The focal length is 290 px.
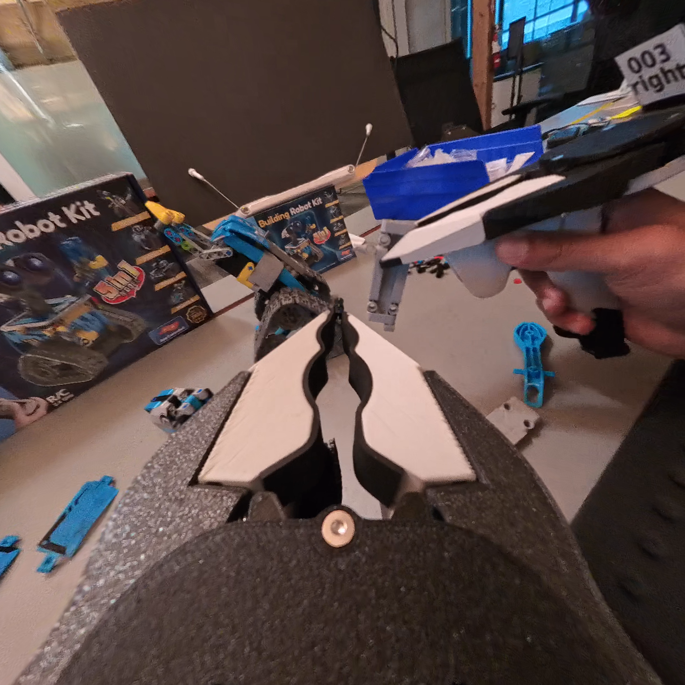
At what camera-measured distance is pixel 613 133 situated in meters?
0.155

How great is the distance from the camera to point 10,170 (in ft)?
8.838

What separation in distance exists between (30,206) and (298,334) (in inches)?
15.78

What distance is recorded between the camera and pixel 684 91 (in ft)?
0.448

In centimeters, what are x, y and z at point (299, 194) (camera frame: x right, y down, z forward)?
(-6.9, -23.6, 45.8)

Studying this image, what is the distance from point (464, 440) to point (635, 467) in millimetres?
163

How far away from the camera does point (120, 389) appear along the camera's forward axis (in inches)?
15.46

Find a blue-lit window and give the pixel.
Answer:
[537,33]

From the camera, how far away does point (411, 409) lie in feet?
0.266

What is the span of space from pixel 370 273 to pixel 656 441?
0.375 metres

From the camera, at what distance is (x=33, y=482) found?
0.296 meters

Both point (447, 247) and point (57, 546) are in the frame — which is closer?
point (447, 247)

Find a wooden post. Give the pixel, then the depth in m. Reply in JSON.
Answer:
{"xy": [482, 55], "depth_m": 3.270}

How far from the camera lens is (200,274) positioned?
2346mm

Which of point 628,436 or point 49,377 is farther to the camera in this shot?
point 49,377

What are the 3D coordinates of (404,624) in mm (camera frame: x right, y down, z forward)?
(9, 40, 41)

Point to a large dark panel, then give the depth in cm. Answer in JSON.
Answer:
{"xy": [229, 92], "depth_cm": 42.4}

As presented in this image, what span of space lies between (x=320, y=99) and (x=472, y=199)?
0.426 m

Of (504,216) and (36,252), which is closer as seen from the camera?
(504,216)

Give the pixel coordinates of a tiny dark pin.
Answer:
(338, 305)

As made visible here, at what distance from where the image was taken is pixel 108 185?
345 millimetres
